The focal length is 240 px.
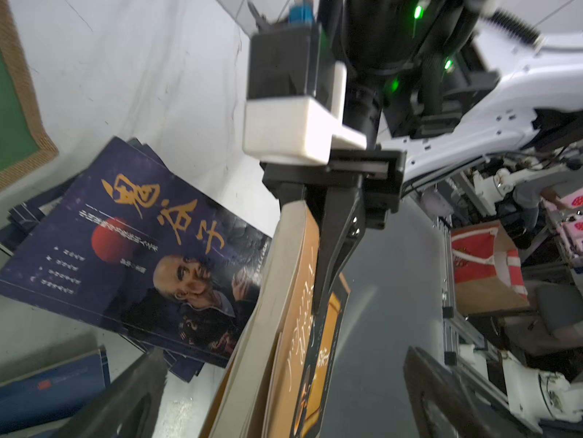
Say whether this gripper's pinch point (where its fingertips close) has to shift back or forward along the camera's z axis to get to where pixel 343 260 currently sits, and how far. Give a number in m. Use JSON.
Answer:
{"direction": "forward", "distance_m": 0.077}

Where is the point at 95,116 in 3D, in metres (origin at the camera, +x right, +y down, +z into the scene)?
(-0.243, -0.118, 0.293)

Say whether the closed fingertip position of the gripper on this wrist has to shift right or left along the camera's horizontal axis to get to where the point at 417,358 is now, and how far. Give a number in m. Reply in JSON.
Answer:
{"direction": "right", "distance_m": 0.048}

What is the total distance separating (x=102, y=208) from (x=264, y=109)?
196 millimetres

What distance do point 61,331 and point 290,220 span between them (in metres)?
0.249

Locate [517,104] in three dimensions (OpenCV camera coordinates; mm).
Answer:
(237, -113, 270)

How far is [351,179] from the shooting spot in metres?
0.161

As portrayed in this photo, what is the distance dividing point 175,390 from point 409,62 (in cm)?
35.1

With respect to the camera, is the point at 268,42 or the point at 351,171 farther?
the point at 351,171

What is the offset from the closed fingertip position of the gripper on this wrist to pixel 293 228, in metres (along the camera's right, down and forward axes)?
(0.005, -0.046, 0.034)

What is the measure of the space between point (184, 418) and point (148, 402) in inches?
9.24

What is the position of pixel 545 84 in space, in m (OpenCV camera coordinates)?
(0.247, -0.123, 0.251)

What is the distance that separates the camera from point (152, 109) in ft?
1.130

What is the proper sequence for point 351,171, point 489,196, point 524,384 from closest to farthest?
point 351,171, point 524,384, point 489,196

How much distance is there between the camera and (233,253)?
0.900 feet

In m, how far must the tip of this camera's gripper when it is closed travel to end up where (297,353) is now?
0.020

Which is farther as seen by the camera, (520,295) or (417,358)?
(520,295)

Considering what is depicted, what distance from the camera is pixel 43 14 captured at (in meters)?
0.292

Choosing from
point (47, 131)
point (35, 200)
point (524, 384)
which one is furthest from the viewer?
point (524, 384)

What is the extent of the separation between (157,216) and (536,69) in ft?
1.259

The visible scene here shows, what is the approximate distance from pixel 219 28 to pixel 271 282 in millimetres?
555

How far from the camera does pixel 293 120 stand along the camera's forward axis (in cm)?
9.5

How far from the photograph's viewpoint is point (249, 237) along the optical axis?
0.292 meters

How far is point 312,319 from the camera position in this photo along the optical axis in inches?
5.27

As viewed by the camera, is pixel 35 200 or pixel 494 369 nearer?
pixel 35 200

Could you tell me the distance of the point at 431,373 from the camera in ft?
0.264

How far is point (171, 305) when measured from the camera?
22.5 cm
